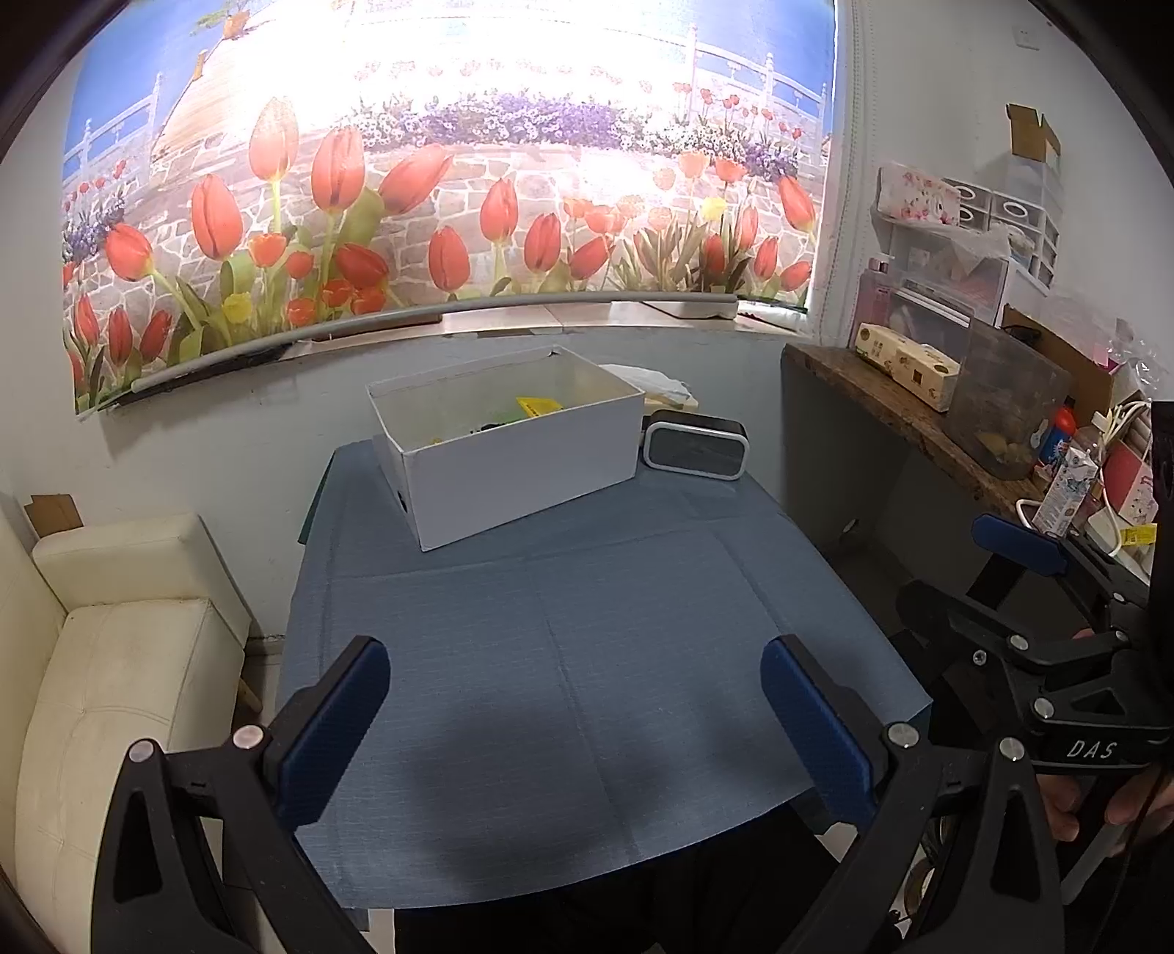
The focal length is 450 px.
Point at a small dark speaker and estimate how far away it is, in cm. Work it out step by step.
Pixel: (682, 442)
Edges: (690, 473), (699, 415)
Span in the image = √((699 - 690)² + (473 - 415)²) = 59 px
Actual span ≈ 7.9 cm
Depth = focal length · actual span / span in the image = 450 · 7.9 / 59 = 60.3 cm
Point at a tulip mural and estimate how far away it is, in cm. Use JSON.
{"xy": [299, 223], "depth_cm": 44.6}
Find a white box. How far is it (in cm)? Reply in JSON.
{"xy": [458, 478], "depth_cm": 42.7}
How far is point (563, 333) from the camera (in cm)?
70.7
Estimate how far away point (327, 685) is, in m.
0.08
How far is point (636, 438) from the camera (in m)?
0.54
